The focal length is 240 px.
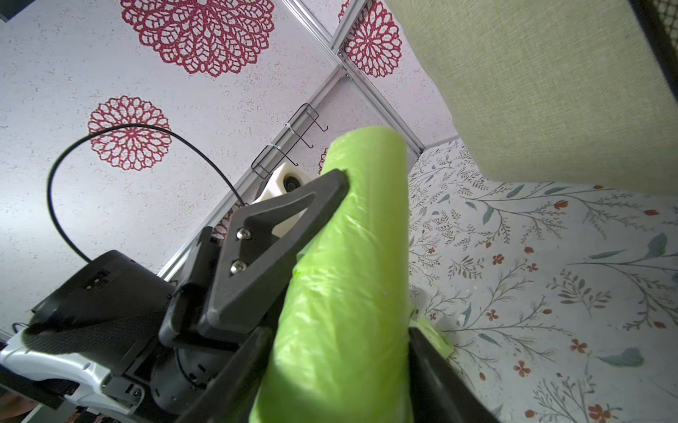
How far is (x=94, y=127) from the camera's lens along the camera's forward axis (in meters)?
0.558

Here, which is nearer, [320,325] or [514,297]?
[320,325]

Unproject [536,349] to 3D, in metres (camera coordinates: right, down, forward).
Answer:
(0.213, 0.141, 0.251)

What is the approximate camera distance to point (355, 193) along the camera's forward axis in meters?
0.101

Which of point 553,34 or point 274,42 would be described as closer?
point 553,34

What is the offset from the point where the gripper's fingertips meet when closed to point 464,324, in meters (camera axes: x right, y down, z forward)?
(0.176, 0.100, 0.230)

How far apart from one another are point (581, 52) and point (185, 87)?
75.8cm

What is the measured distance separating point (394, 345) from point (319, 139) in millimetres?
698

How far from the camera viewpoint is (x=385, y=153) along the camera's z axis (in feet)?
0.370

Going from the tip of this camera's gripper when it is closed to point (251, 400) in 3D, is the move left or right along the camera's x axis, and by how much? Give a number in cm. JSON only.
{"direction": "left", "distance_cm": 2.9}

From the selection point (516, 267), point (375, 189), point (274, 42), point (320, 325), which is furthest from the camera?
point (274, 42)

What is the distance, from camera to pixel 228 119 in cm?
65.9

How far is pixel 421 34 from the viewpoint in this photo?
0.314m

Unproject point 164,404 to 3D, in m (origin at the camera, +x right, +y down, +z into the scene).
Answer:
(-0.109, 0.117, 0.151)

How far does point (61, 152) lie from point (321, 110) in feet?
2.085

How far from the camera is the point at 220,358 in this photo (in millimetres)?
131

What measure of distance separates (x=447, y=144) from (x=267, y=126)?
0.532m

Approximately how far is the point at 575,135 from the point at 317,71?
2.211 feet

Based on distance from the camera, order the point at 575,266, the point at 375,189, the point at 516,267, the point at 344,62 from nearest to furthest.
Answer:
the point at 375,189 → the point at 575,266 → the point at 516,267 → the point at 344,62

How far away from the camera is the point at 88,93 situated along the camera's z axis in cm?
55.4

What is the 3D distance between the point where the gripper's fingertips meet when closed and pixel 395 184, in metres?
0.066

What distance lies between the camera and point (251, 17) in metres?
0.681

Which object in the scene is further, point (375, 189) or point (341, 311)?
point (375, 189)

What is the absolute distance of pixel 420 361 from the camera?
7.8 cm

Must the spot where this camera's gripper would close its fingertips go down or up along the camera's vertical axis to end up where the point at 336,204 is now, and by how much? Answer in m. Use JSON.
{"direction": "up", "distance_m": 0.052}

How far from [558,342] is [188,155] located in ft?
2.529

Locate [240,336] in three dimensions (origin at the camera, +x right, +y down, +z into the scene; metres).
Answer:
(-0.042, 0.053, 0.105)
